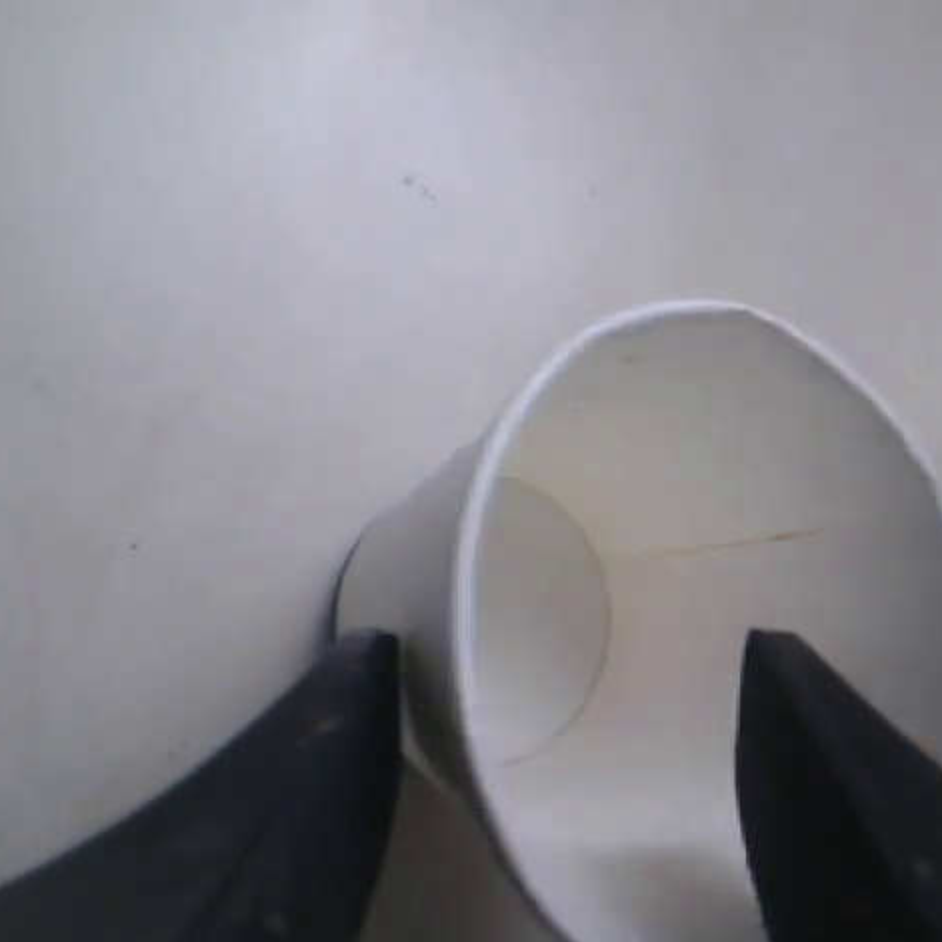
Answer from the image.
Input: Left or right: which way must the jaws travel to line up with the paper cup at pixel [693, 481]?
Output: Right.
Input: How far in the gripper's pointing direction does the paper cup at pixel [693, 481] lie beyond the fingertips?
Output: 4.6 cm.
